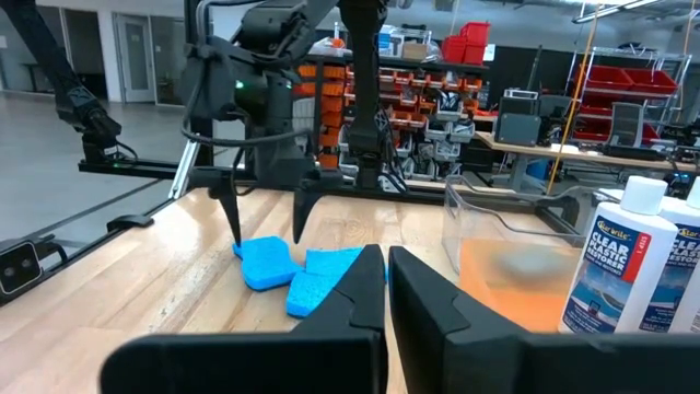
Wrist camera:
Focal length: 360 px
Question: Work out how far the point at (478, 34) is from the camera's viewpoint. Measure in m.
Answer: 1.950 m from the camera.

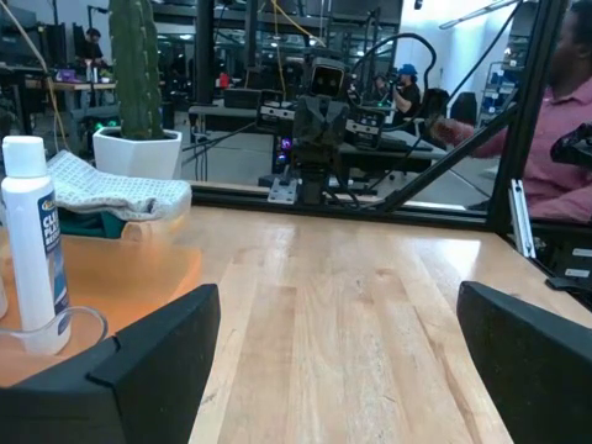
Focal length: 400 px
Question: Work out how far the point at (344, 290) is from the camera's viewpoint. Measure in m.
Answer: 0.505 m from the camera.

